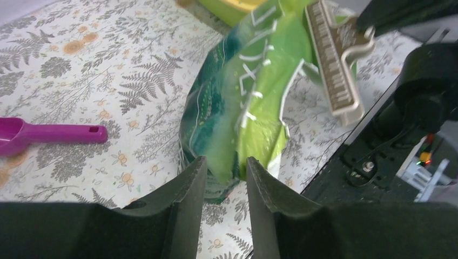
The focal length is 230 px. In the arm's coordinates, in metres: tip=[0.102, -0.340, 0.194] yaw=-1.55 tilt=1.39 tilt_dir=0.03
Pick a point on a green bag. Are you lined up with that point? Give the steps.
Green bag: at (233, 127)
Going straight down, the gripper lands at: (227, 174)
Gap right in the image ≈ 0.005 m
Gap up in the image ≈ 0.035 m
Image right, in the arm's axes = (cos(yaw), sin(yaw)) = (cos(-1.55), sin(-1.55)) = (0.021, -1.000)
Image up, in the arm's axes = (-sin(yaw), cos(yaw)) = (1.000, 0.021)
Move = gap right * image right + gap up * image up = 0.005 * (0.021, -1.000) + 0.035 * (1.000, 0.021) = (0.035, -0.004) m
Goal = tip + move = (0.102, -0.340) + (0.035, -0.004) = (0.137, -0.344) m
Distance to move = sqrt(0.035^2 + (-0.004)^2) = 0.035 m
Lined up (within 0.02 m)? 0.035 >= 0.02, so no
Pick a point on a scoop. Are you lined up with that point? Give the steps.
Scoop: at (21, 133)
Going straight down, the gripper lands at: (227, 174)
Gap right in the image ≈ -0.301 m
Gap up in the image ≈ 0.103 m
Image right, in the arm's axes = (cos(yaw), sin(yaw)) = (cos(-1.55), sin(-1.55)) = (0.021, -1.000)
Image up, in the arm's axes = (-sin(yaw), cos(yaw)) = (1.000, 0.021)
Move = gap right * image right + gap up * image up = -0.301 * (0.021, -1.000) + 0.103 * (1.000, 0.021) = (0.097, 0.303) m
Goal = tip + move = (0.102, -0.340) + (0.097, 0.303) = (0.199, -0.037) m
Distance to move = sqrt(0.097^2 + 0.303^2) = 0.318 m
Lined up (within 0.02 m)? 0.318 >= 0.02, so no
